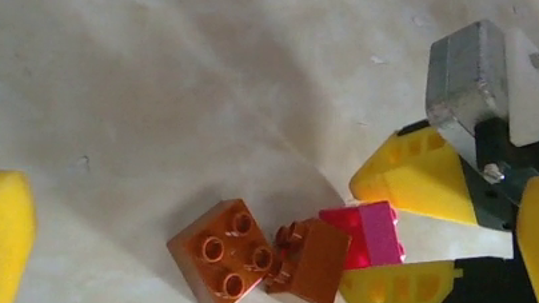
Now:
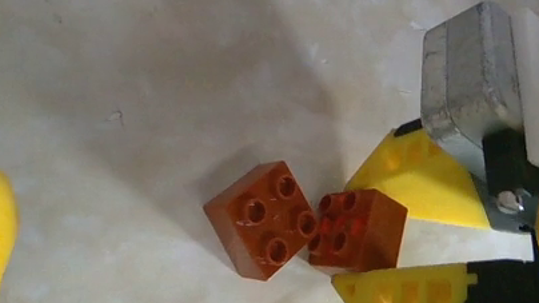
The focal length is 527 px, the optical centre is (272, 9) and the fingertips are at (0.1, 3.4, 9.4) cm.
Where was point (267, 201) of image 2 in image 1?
[224, 239]
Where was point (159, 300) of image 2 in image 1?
out of view
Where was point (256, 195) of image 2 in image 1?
[214, 233]
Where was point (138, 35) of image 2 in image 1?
[104, 83]
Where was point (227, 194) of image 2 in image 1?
[188, 231]
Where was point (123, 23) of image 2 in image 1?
[90, 72]
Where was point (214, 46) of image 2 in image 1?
[177, 89]
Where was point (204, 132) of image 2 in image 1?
[168, 173]
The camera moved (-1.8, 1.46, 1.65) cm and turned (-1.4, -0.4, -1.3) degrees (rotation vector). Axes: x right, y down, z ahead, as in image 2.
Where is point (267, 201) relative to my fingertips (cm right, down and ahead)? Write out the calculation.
Same point in image 1: (224, 239)
Lens distortion: small
Without the rotation = (224, 239) rotated by (1.4, 0.4, 1.3) degrees = (223, 223)
Parallax in x = 223 − 267 = -44 px
Pixels from centre = 223 − 272 = -49 px
Depth = (focal length × move right − pixels from centre × move ahead) / parallax = (527 × (-1.8) − (-49) × 1.65) / (-44) = (-948.6 − (-80.85)) / (-44) = -867.75 / (-44) = 19.7 cm
Right of the camera = (x − centre x) × depth / focal length = (267 − 272) × 19.7 / 527 = -0.2 cm
Down from the camera = (y − centre y) × depth / focal length = (201 − 9) × 19.7 / 527 = 7.2 cm
From the fingertips = (right, down, depth) − fingertips = (-0.2, 7.2, 19.7) − (0.1, 3.4, 9.4) = (-0.3, 3.8, 10.3) cm
Would closing now pinch that exact spot? no
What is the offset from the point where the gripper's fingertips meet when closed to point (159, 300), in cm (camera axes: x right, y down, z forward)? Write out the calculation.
Same point in image 1: out of view, so can't triangulate
Estimated depth ≈ 18.4 cm
Right of the camera ≈ -4.0 cm
Down from the camera ≈ 10.3 cm
From the fingertips = (right, down, depth) − fingertips = (-4.0, 10.3, 18.4) − (0.1, 3.4, 9.4) = (-4.1, 6.9, 9.0) cm
Would closing now pinch that exact spot? no
